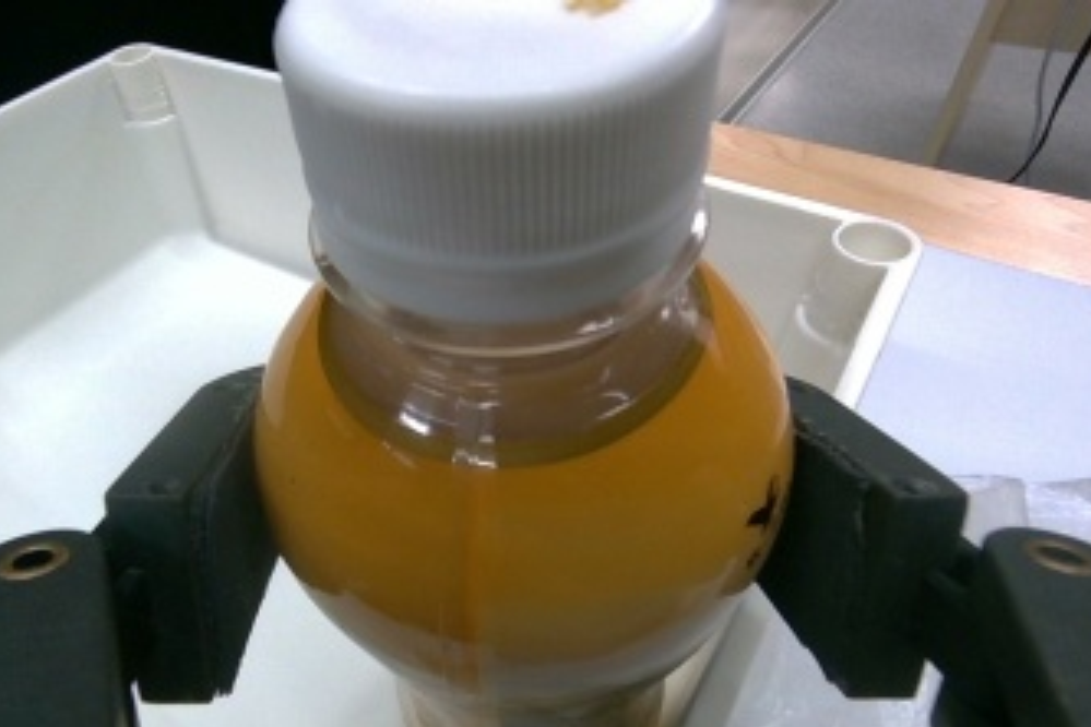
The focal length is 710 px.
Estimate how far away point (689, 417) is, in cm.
7.1
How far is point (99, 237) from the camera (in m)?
0.296
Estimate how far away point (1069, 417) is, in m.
0.221
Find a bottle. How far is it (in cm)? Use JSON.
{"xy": [525, 430], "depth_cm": 6.8}
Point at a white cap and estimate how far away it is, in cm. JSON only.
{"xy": [502, 119], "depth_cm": 5.0}
